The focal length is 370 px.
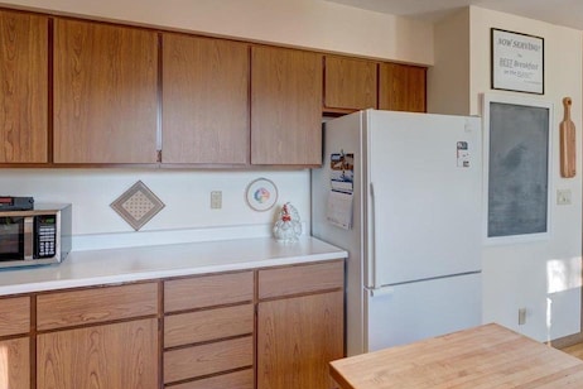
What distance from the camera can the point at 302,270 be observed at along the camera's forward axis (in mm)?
2141

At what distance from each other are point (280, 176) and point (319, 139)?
441 millimetres

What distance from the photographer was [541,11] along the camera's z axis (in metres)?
2.43

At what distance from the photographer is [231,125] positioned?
2.26 meters

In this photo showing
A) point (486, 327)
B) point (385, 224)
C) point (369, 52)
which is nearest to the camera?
point (486, 327)

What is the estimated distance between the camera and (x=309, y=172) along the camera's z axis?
9.16ft

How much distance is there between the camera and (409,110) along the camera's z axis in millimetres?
2718

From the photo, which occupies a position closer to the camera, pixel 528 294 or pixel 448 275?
pixel 448 275

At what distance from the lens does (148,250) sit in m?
2.29

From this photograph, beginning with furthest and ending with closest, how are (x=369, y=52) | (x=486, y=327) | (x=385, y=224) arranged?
(x=369, y=52) → (x=385, y=224) → (x=486, y=327)

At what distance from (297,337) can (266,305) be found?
0.92 ft

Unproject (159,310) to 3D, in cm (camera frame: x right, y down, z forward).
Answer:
(-64, 56, 189)

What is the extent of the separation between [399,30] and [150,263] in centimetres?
223

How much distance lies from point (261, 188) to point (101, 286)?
1.19m

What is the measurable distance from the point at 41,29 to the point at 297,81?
1375mm

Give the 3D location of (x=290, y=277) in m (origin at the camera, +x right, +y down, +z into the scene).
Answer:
(0.00, 0.46, 2.12)

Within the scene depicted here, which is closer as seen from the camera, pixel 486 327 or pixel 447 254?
pixel 486 327

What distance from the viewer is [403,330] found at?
210cm

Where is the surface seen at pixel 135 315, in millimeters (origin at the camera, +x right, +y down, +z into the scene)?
(-737, 572, 1856)

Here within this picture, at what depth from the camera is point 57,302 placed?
1.73 m

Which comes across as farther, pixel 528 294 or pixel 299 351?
pixel 528 294

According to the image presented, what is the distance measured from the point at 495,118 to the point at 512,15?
76 centimetres

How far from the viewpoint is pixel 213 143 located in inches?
88.1
